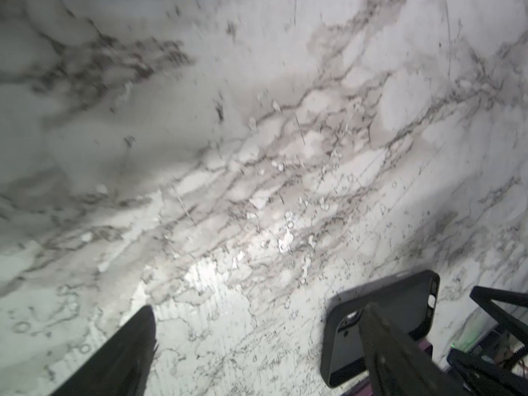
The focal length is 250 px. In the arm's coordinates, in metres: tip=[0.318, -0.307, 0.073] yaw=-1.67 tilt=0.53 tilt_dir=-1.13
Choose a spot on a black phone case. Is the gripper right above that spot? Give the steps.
Black phone case: pixel (340, 368)
Spot straight below the gripper: (203, 244)
Error right in the picture ≈ 0.121 m
Error up in the picture ≈ -0.140 m
Picture right, in the arm's axes = (cos(yaw), sin(yaw)) = (cos(-1.67), sin(-1.67)) = (-0.099, -0.995)
Picture up, in the arm's axes = (-sin(yaw), cos(yaw)) = (0.995, -0.099)
Move = error right × picture right + error up × picture up = 0.121 × (-0.099, -0.995) + (-0.140) × (0.995, -0.099) = (-0.151, -0.107) m
Target = tip + move = (0.318, -0.307) + (-0.151, -0.107) = (0.167, -0.414) m
Length of the move = √((-0.151)² + (-0.107)²) = 0.185 m
Lined up (within 0.02 m)? 0.185 ≥ 0.02, so no
